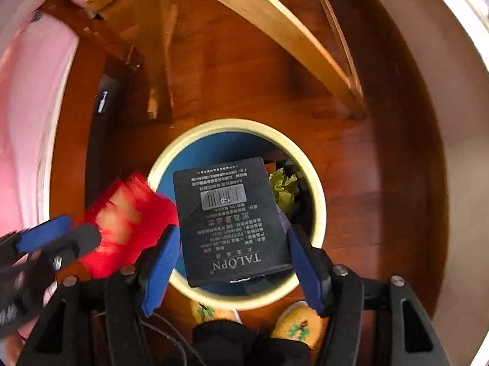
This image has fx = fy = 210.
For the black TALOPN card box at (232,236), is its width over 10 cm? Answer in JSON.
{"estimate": false}
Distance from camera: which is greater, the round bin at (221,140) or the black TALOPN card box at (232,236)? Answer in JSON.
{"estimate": "round bin"}
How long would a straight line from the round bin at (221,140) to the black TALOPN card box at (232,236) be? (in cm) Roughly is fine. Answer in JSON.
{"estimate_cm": 19}
